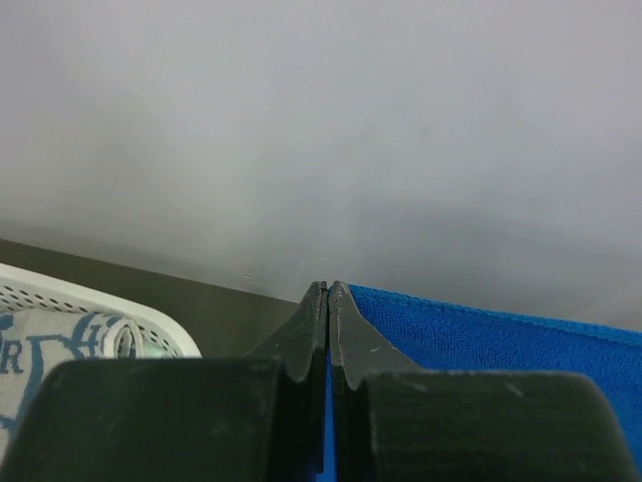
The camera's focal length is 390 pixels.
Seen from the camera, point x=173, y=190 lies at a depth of 0.282 metres.
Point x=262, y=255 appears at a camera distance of 0.345 metres.
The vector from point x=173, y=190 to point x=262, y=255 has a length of 0.097 metres.
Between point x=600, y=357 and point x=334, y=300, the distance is 0.140 metres.
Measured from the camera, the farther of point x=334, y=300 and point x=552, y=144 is point x=552, y=144.
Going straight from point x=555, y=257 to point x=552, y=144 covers 0.118 metres.
